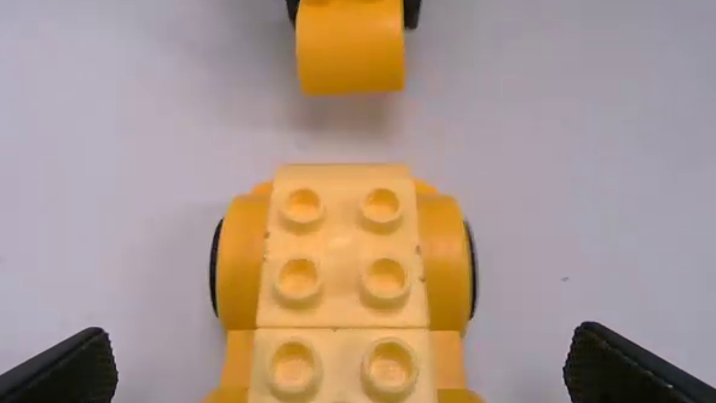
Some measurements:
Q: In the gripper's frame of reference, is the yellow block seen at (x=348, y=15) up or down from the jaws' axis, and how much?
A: Up: 0.055 meters.
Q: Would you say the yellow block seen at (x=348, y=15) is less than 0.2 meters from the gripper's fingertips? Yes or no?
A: Yes.
